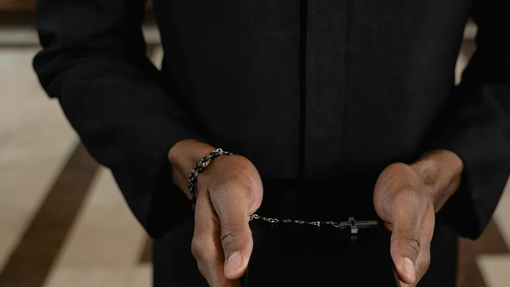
What's the camera depth reading for the metal cross pendant? A rough figure will do. Answer in a sentence.
The metal cross pendant sits about 864 millimeters away.
Is the spot at column 165, row 203 at a shallower depth than the bible? Write 1 for yes and 0 for no.
0
need distance the bible at column 321, row 278 to the rosary at column 269, row 219
A rough figure will do. Answer in a sentence.
It's about 99 millimeters.
what depth is the rosary at column 269, row 219 at
A rough figure will do. Answer in a sentence.
The camera is 873 millimeters from the rosary at column 269, row 219.
Along the viewing direction, how far away is the spot at column 473, row 140? A rough figure will do. Tell me briefly.
Roughly 929 millimeters from the viewpoint.
What distance is the spot at column 401, row 35 from the camera at? A rough figure will do. Tell me briefly.
Depth: 886 millimeters.
Find the depth of the spot at column 226, row 64. A rough figure will do. Tell me briefly.
Maybe 894 millimeters.
